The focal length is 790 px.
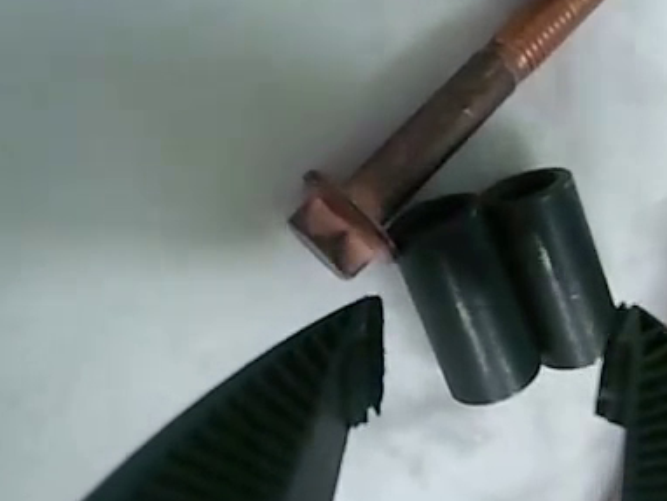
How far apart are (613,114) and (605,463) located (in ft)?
0.254

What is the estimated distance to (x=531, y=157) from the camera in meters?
0.151

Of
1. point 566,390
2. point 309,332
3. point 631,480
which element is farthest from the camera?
point 566,390

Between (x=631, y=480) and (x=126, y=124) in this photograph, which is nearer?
(x=631, y=480)

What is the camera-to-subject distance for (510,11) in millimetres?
143

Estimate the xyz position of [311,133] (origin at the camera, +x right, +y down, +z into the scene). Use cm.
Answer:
(-0.4, -2.0, 13.8)

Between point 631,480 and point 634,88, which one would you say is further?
point 634,88

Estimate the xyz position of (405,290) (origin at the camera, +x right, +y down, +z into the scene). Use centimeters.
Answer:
(1.4, 0.8, 15.0)

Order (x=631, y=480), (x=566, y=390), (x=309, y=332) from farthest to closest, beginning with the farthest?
(x=566, y=390)
(x=309, y=332)
(x=631, y=480)

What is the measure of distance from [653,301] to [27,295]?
123 mm

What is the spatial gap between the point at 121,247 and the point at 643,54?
0.107 metres

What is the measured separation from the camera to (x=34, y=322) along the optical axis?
0.133 meters

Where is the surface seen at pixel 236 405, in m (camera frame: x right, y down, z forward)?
(-0.012, 0.020, 0.105)

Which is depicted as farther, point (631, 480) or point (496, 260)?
point (496, 260)

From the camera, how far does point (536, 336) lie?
0.467ft

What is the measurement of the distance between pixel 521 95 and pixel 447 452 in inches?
2.89

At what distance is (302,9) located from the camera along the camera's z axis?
0.435ft

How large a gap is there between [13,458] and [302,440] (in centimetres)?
6.2

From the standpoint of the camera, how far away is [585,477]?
0.173 meters

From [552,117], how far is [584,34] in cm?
1.8

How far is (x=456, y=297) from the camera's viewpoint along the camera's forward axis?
133 millimetres

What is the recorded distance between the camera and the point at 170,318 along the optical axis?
13.9 centimetres

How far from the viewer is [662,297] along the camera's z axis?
167 mm
